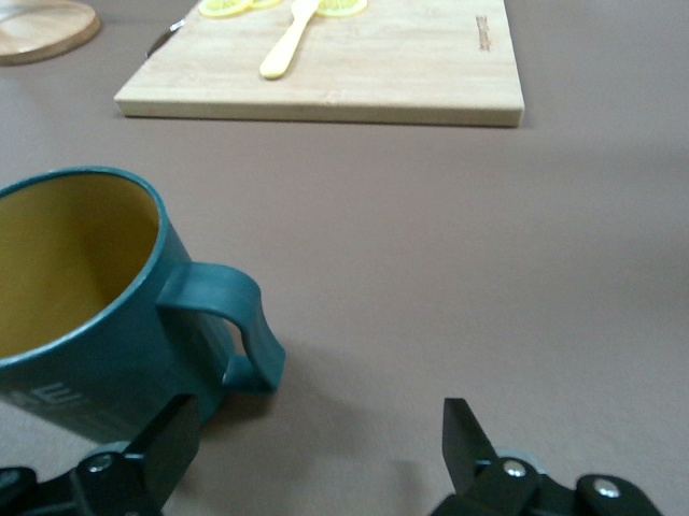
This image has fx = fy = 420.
**Find the offset of the teal cup from the fingertip point, expressed in the gripper frame. Answer in a sentence.**
The fingertips will meet the teal cup after a gripper-frame move of 2.1 in left, 1.9 in up and 1.7 in back.

